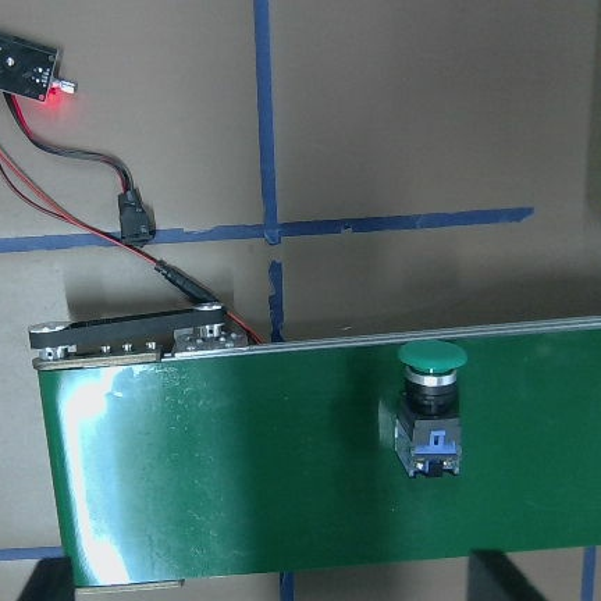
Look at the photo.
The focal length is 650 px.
sensor-to-green button distance: 38 cm
in-plane offset from the tool axis to the green button: Right by 11 cm, up by 2 cm
